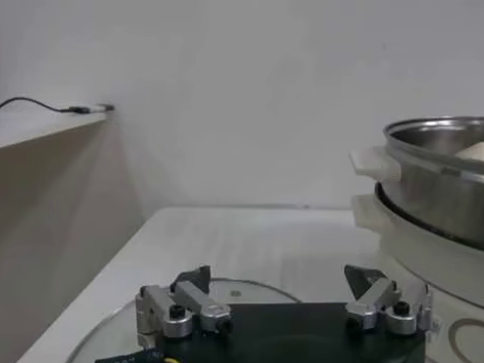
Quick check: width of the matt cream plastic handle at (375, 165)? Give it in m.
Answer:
~0.046 metres
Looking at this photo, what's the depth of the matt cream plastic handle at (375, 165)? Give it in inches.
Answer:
~13.7 inches
